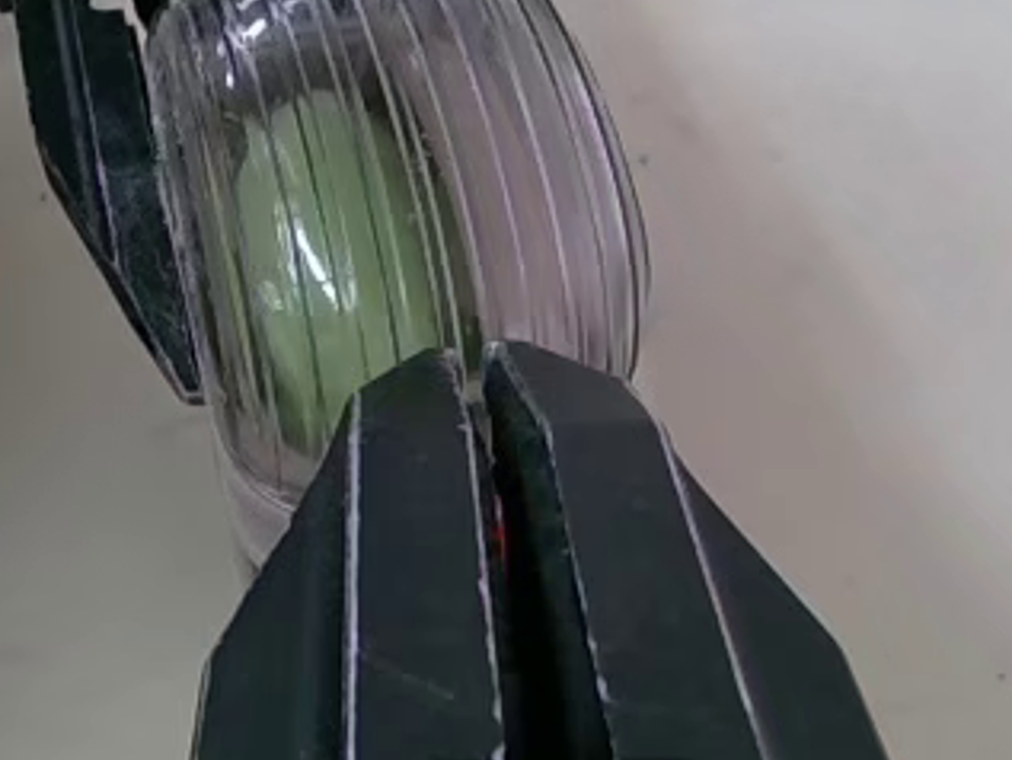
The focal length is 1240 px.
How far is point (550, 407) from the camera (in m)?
0.08
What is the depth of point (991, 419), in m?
0.22
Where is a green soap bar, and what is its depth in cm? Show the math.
Location: (339, 298)
Opposite edges: (246, 291), (422, 244)
Apparent size = sqrt((422 - 246)**2 + (291 - 244)**2) = 182 px
True size ~ 1.8 cm
Depth = focal length * true size / apparent size = 1240 * 1.8 / 182 = 12.3 cm
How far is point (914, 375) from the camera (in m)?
0.23
